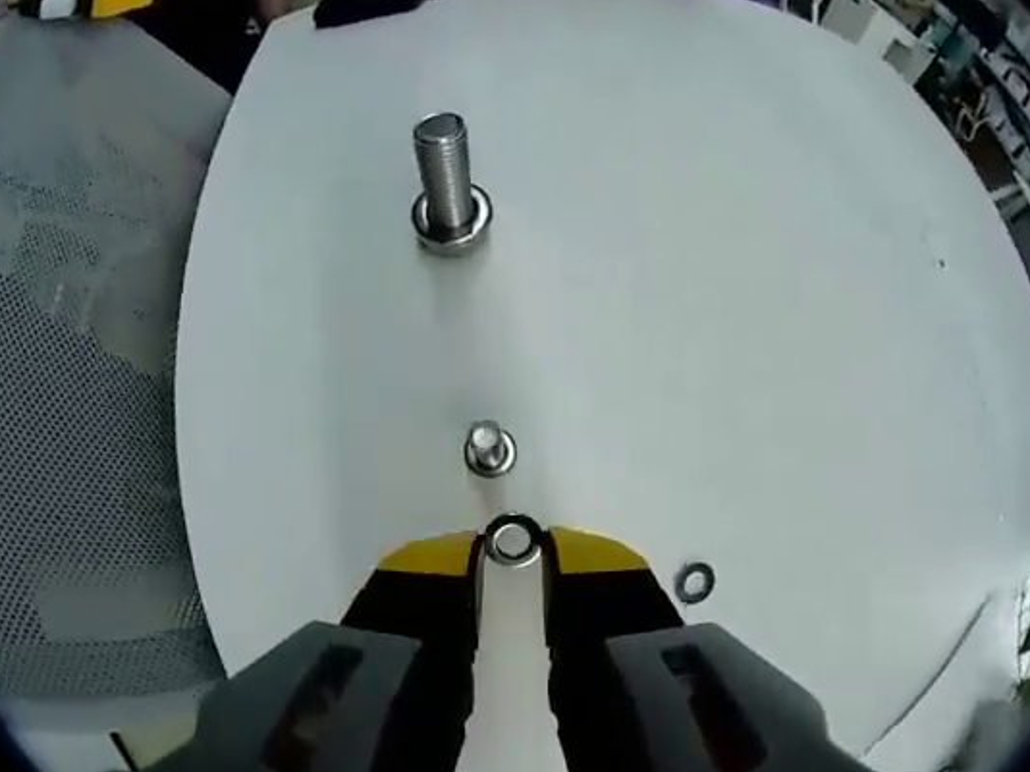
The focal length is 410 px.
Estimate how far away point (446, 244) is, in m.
0.174
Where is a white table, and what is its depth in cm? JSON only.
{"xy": [720, 240], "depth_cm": 19.5}
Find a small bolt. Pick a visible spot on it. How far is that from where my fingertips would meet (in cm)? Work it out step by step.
Where the fingertips would meet: at (529, 519), depth ≈ 12.8 cm
Small bolt: at (488, 452), depth ≈ 15.1 cm
Ahead = object depth − fingertip depth = 15.1 − 12.8 = 2.3 cm
Right of the fingertips ≈ -1.4 cm
Down from the fingertips ≈ -1.8 cm
Straight-line distance = √(ahead² + right² + down²) = √(2.3² + (-1.4)² + (-1.8)²) = 3.2 cm
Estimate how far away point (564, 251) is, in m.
0.190
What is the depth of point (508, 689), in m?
0.126
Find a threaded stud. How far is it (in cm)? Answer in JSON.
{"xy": [448, 182], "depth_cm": 14.7}
